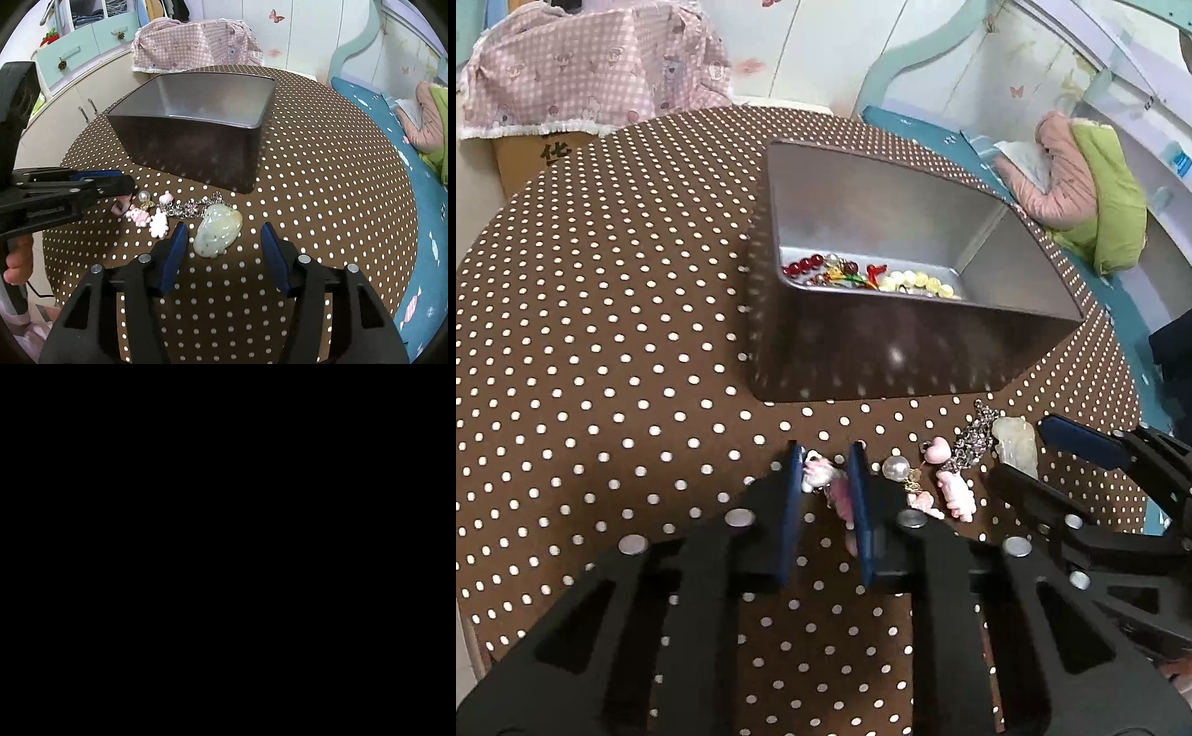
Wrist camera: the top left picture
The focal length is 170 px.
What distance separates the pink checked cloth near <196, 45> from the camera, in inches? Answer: 26.1
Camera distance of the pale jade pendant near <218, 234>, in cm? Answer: 11.9
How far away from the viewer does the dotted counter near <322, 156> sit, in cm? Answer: 16.9
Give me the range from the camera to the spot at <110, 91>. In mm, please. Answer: 723
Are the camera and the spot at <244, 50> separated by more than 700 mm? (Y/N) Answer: Y.
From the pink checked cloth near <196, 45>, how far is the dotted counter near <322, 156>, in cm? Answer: 86.4
